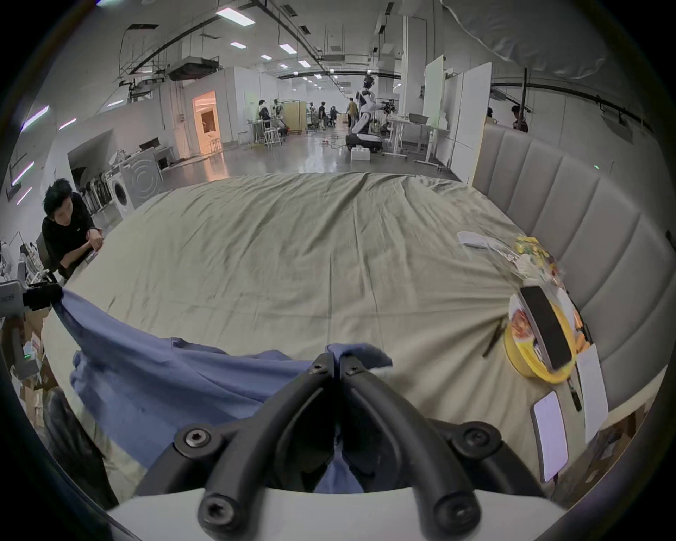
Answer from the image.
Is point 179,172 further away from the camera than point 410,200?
Yes.
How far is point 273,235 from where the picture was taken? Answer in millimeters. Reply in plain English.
About 471 mm from the camera.
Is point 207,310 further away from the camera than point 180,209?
No.
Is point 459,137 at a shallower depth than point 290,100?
Yes.
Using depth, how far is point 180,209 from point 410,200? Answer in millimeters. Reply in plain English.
The distance is about 908 mm.
